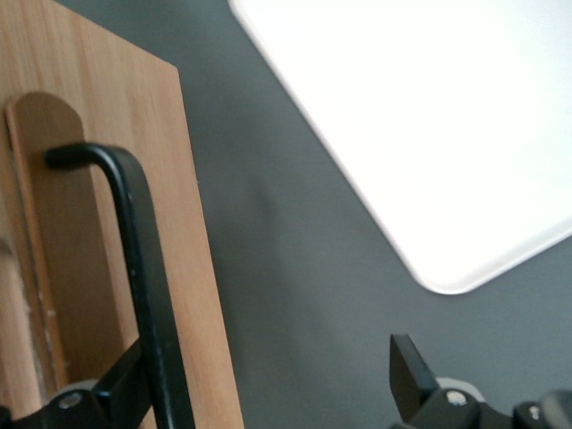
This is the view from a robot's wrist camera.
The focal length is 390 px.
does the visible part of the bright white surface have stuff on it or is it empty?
it looks empty

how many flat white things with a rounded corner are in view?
there's just one.

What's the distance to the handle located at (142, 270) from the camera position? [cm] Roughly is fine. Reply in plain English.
Approximately 12 cm.

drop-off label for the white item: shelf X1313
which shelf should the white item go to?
shelf X1313

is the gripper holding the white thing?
no, it isn't

